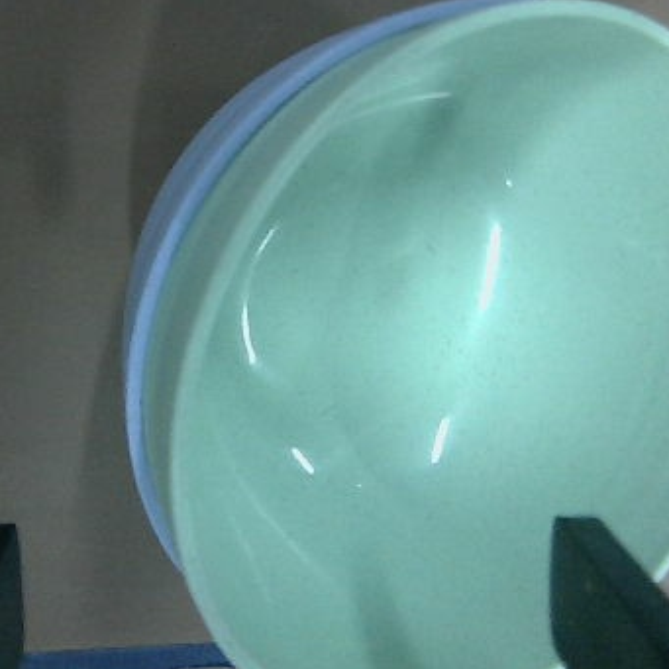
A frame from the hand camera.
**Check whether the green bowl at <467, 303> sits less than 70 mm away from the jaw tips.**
no

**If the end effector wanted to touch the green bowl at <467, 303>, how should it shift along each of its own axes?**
right by 60 mm, up by 22 mm and forward by 102 mm

